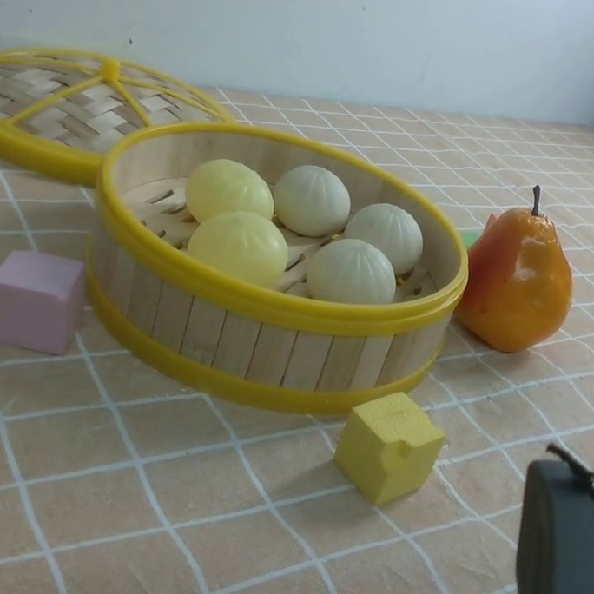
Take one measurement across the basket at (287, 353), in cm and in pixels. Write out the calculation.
Actual size ≈ 19.4 cm
Edges: (100, 217), (447, 325)
Apparent size = sqrt((447 - 100)^2 + (325 - 217)^2) = 363 px
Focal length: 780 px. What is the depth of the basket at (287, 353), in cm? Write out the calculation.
Depth = focal length * actual size / apparent size = 780 * 19.4 / 363 = 41.7 cm
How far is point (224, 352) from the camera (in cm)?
38.7
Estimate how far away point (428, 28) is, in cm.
89.5
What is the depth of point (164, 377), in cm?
39.8
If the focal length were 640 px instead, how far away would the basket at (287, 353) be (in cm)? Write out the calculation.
Depth = focal length * actual size / apparent size = 640 * 19.4 / 363 = 34.2 cm
